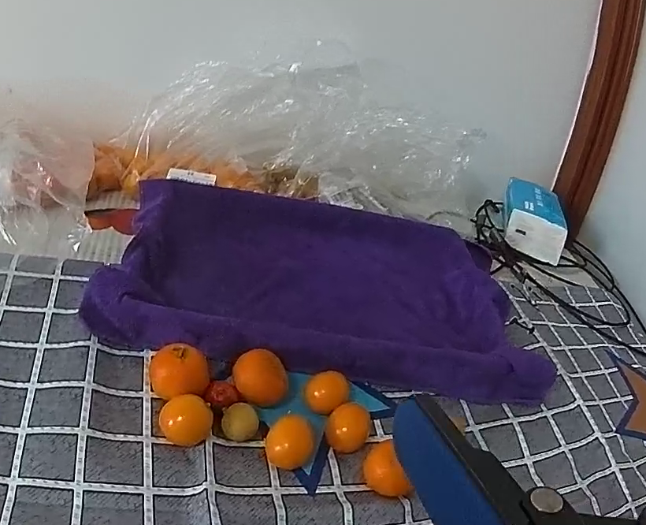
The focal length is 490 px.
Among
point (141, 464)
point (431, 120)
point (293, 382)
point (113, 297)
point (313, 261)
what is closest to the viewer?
point (141, 464)

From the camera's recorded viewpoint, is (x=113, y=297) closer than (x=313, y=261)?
Yes

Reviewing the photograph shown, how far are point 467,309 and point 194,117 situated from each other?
14.60 inches

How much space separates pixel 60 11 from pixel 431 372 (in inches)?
21.91

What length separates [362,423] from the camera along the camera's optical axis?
1.037 ft

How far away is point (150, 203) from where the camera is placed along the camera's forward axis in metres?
0.455

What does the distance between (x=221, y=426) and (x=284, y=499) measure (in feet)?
0.214

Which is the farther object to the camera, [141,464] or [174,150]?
[174,150]

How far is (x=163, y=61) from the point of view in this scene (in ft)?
1.751

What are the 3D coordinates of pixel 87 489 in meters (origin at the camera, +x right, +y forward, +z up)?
(-0.132, 0.241, -0.138)

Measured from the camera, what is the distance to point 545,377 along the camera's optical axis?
1.281 feet

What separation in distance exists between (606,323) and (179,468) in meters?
0.531

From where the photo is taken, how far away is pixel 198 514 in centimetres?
25.2

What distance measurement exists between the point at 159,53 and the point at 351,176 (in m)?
0.277

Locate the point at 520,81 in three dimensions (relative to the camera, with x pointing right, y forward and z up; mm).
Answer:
(320, 672, 268)

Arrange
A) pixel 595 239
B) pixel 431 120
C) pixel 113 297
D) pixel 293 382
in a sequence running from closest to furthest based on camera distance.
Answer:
1. pixel 113 297
2. pixel 293 382
3. pixel 431 120
4. pixel 595 239

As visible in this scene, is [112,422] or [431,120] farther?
[431,120]

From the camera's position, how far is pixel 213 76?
20.00 inches

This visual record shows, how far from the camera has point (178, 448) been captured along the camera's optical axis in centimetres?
28.7

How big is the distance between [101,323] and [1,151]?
23.5 cm

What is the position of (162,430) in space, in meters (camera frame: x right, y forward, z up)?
(-0.098, 0.283, -0.108)

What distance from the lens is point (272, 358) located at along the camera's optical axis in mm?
335

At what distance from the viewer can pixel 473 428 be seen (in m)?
0.367
